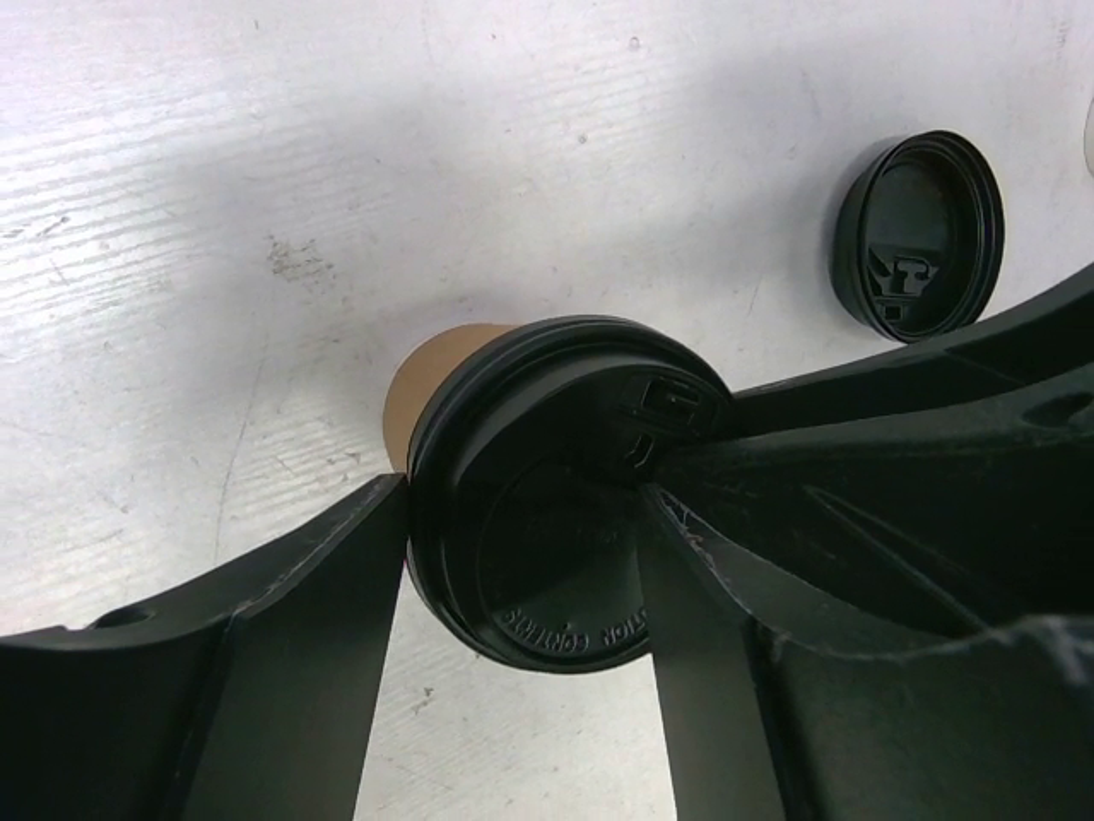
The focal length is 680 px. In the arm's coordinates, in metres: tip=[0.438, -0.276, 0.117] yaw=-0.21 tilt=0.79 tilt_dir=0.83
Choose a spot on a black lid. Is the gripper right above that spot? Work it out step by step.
Black lid: at (917, 255)
Where the gripper would land: (521, 495)
Offset right in the picture ≈ 0.235 m
Offset up in the picture ≈ 0.054 m
Picture right, in the arm's axes = (cos(yaw), sin(yaw)) = (cos(-0.21), sin(-0.21)) = (0.978, -0.208)
Picture up, in the arm's axes = (-sin(yaw), cos(yaw)) = (0.208, 0.978)
Move = offset right * picture right + offset up * picture up = 0.235 * (0.978, -0.208) + 0.054 * (0.208, 0.978) = (0.241, 0.004) m
Goal = tip + move = (0.438, -0.276) + (0.241, 0.004) = (0.679, -0.272) m
Length of the move = sqrt(0.241^2 + 0.004^2) = 0.241 m
Lined up (within 0.02 m)? 0.241 >= 0.02, so no
